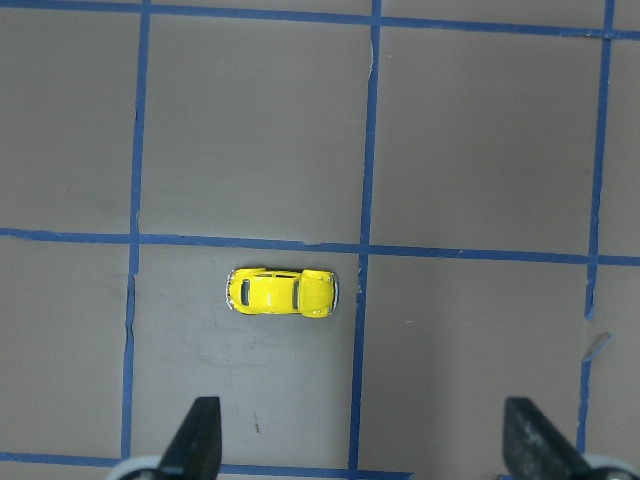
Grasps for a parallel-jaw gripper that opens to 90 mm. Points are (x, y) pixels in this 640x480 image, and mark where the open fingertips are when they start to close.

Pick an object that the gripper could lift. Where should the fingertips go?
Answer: [[281, 319], [283, 261]]

